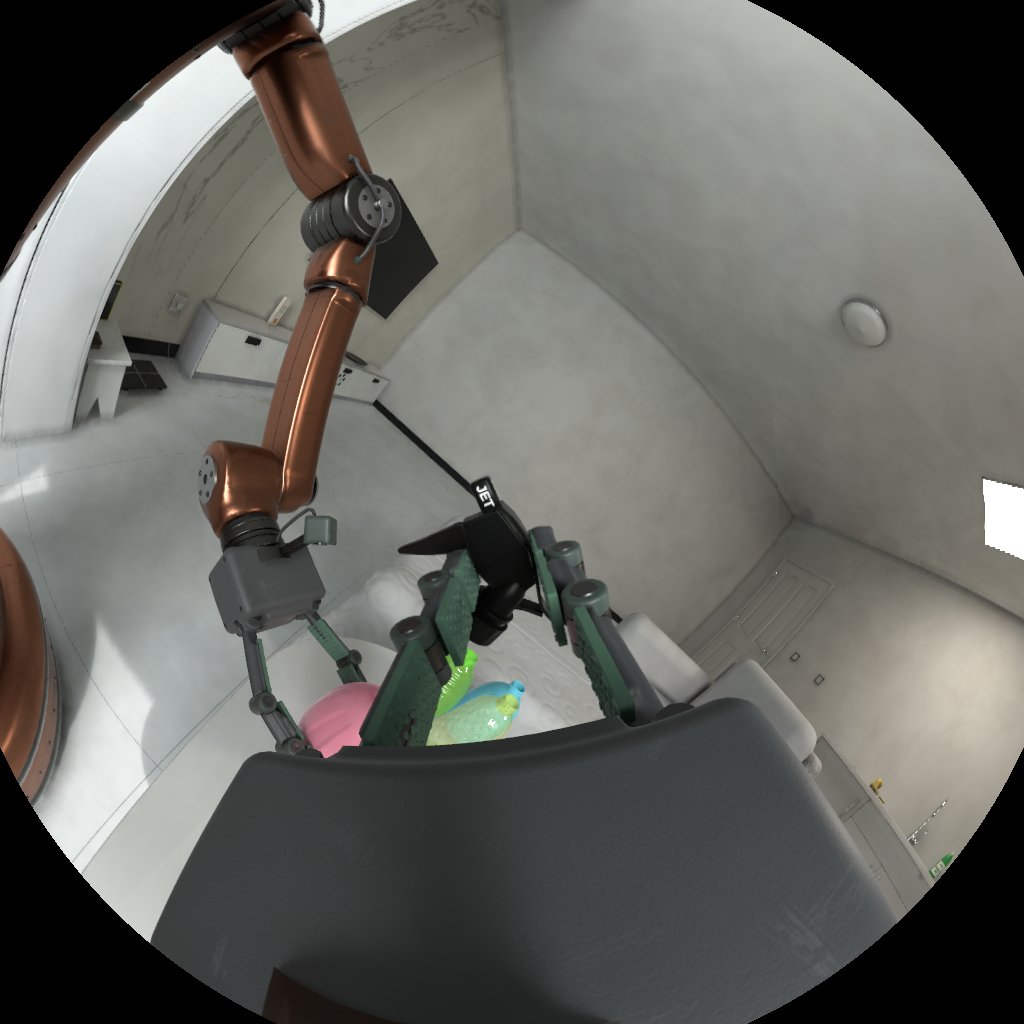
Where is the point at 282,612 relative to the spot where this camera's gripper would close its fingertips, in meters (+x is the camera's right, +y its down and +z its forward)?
(-0.184, 0.052, 0.058)

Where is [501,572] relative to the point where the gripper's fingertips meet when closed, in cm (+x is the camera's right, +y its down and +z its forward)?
(-0.1, 0.2, 1.1)

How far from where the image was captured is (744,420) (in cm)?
291.4

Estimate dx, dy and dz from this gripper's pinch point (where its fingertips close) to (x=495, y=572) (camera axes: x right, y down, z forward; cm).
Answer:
(-0.5, 0.2, 1.1)

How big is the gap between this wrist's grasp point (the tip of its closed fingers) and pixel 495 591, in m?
0.018

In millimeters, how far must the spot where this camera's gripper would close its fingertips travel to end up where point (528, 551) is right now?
23

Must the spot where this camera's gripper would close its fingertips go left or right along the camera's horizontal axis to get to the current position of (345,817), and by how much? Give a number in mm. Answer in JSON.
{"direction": "left", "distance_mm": 18}

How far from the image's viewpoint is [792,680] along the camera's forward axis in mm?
2056

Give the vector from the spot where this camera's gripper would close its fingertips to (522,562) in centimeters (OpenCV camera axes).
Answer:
(1.0, -0.4, 1.0)

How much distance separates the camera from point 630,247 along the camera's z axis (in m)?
2.044

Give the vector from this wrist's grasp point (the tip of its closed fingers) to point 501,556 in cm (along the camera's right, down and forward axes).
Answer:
(-0.1, -0.7, 0.8)

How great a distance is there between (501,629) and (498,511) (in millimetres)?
67

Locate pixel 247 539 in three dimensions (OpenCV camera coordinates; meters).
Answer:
(-0.225, 0.023, 0.228)

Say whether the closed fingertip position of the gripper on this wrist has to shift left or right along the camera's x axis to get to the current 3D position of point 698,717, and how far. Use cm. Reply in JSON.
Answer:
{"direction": "right", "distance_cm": 3.0}

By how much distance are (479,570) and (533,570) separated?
0.094 ft

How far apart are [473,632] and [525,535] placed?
61mm

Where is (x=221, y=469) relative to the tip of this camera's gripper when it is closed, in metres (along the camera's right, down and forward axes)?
(-0.254, -0.068, 0.055)

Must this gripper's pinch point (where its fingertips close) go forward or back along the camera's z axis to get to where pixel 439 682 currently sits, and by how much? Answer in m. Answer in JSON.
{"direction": "back", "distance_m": 0.057}

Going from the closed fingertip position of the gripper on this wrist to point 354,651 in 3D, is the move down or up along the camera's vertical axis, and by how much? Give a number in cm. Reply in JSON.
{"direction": "down", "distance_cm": 10.5}

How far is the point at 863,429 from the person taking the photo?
1405mm
